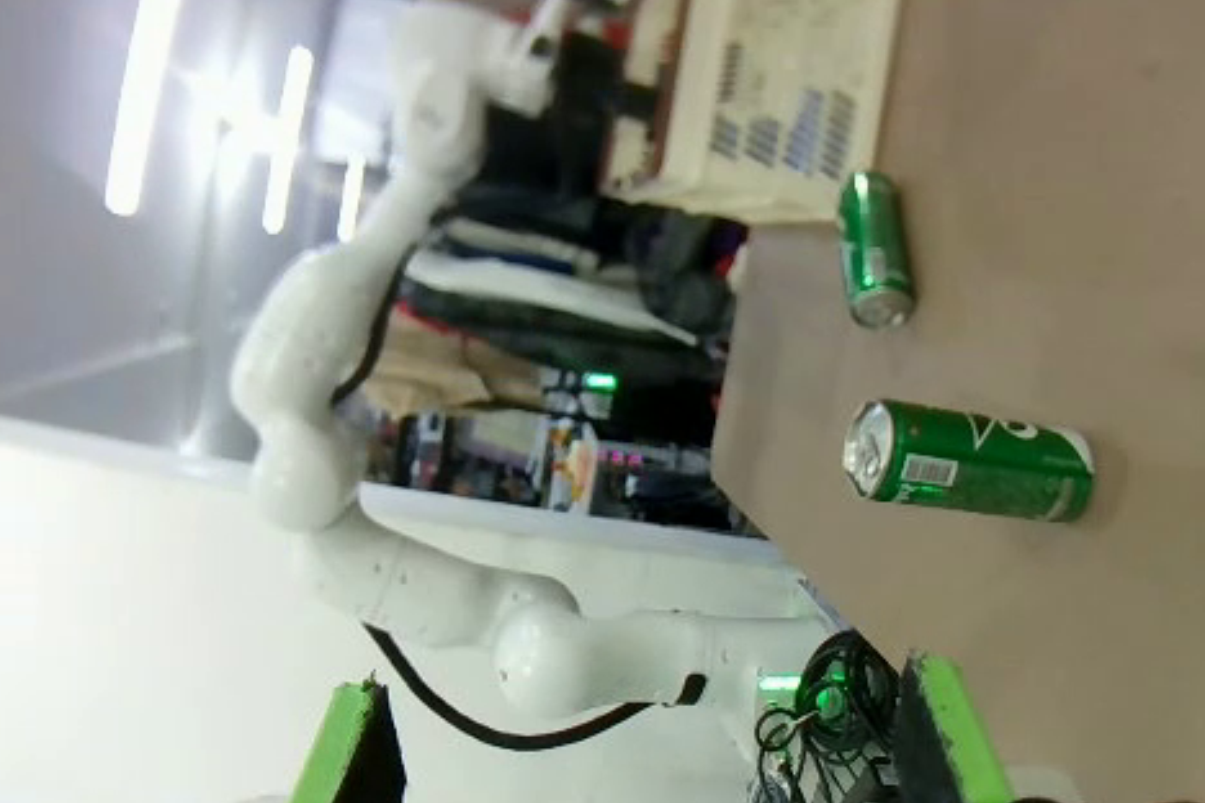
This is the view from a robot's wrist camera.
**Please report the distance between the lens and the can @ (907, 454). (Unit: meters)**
0.430 m

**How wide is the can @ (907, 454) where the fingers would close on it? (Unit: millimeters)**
46 mm

